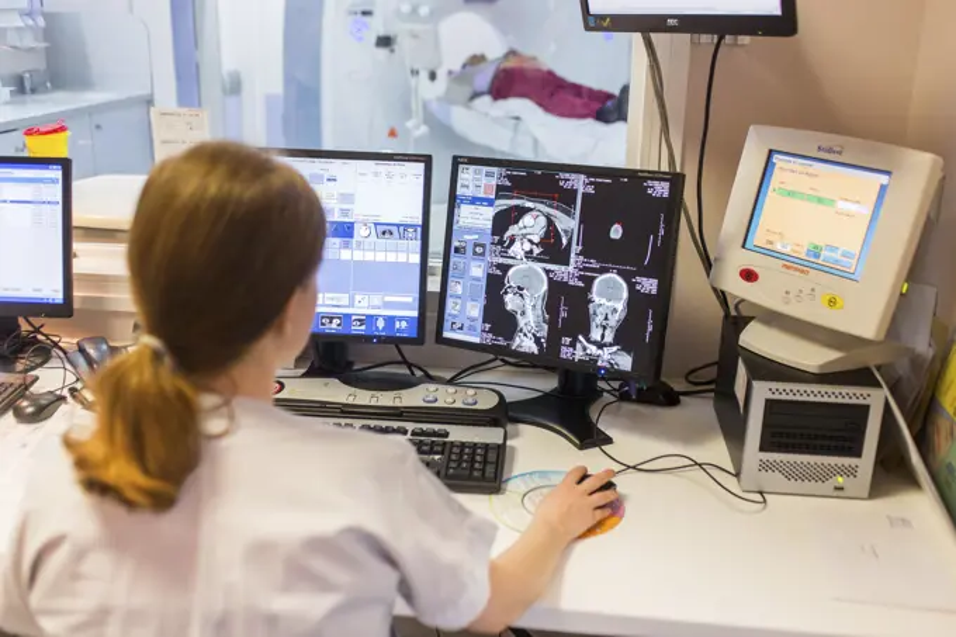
(1) How broad is the computer tower in metres? Digits only.
Solution: 0.22
(2) Looking at the computer monitor seen at (x=561, y=274), how wide is it in metres? Digits only.
Solution: 0.43
(3) How long is the monitor stand seen at (x=814, y=346) please in metres? Digits only.
Solution: 0.27
